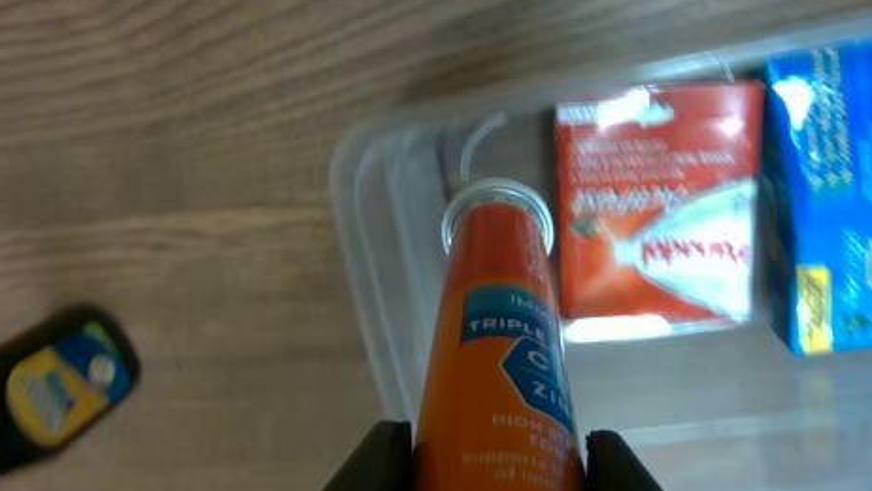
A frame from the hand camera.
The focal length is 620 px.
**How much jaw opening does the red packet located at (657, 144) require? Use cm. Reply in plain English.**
Edge to edge, the red packet located at (657, 144) spans 6.8cm.

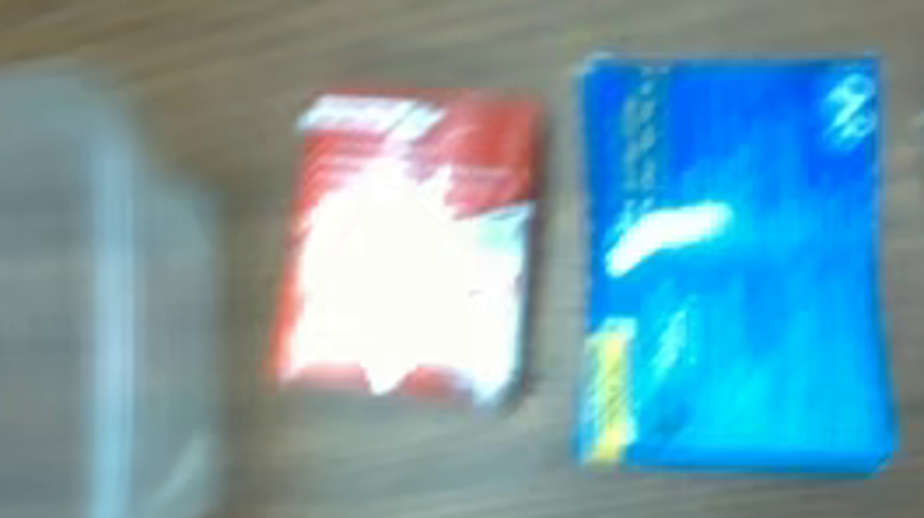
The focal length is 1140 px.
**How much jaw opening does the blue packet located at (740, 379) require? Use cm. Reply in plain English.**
Edge to edge, the blue packet located at (740, 379) spans 7.7cm.

